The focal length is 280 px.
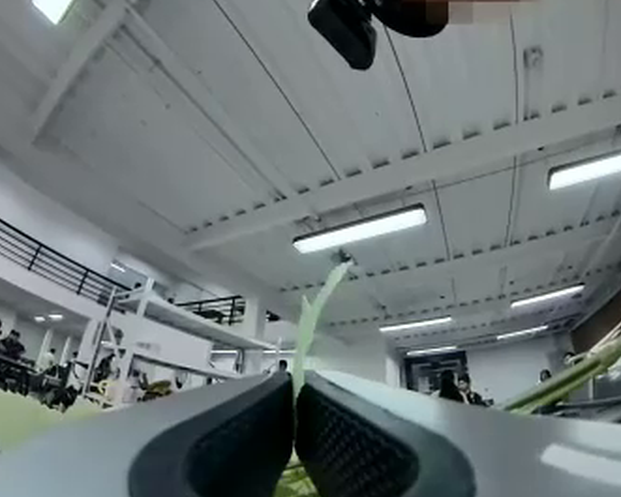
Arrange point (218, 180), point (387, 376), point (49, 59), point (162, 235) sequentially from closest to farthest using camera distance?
point (49, 59) → point (218, 180) → point (162, 235) → point (387, 376)

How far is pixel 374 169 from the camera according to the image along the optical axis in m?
2.241

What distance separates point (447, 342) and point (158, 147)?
536.2 centimetres

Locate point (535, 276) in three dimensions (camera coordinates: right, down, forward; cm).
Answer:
(358.1, 47.5, 390.3)

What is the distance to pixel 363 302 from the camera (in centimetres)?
464.3

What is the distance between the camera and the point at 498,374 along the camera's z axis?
4698mm

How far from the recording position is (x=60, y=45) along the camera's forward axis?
1210 mm

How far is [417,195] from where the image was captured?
2532mm

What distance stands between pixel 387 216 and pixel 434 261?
177.9 cm

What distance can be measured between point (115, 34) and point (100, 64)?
0.276 meters

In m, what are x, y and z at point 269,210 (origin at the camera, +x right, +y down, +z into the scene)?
(-0.388, -0.354, 2.628)

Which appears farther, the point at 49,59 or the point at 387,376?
the point at 387,376

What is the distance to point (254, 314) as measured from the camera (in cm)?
391.3

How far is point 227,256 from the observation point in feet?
11.839

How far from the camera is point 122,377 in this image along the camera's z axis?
1.657m

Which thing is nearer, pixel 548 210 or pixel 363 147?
pixel 363 147

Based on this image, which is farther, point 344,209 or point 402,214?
point 344,209

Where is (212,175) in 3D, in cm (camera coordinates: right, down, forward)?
(-85.5, -64.4, 235.2)

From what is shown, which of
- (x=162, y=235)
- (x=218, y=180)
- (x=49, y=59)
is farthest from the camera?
(x=162, y=235)

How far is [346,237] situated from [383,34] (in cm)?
155.6

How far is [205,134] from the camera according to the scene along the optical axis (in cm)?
195.9

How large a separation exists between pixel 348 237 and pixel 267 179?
0.861 metres

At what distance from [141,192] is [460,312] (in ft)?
16.581
